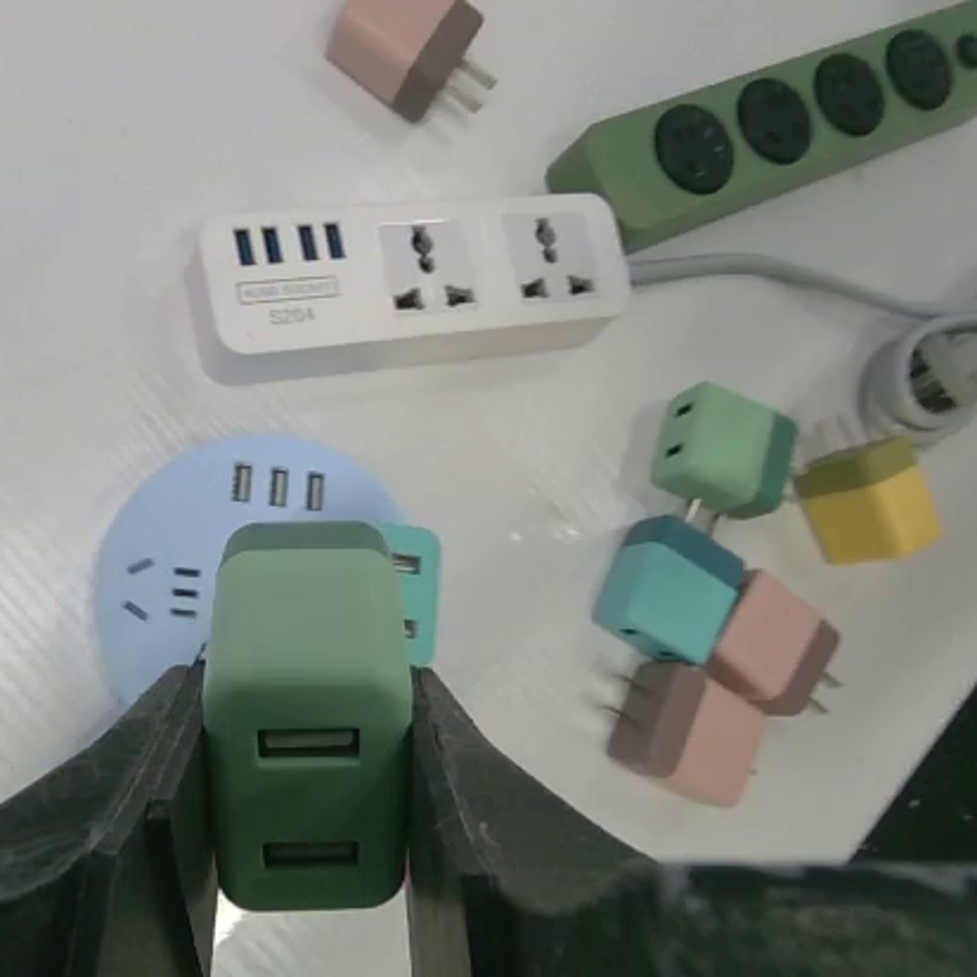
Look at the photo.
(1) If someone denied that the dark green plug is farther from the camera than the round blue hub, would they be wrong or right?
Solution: Right
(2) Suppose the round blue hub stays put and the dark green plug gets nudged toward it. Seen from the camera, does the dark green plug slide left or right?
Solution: Left
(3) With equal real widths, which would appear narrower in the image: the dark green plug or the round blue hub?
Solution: The round blue hub
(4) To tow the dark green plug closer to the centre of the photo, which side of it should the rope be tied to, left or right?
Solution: Right
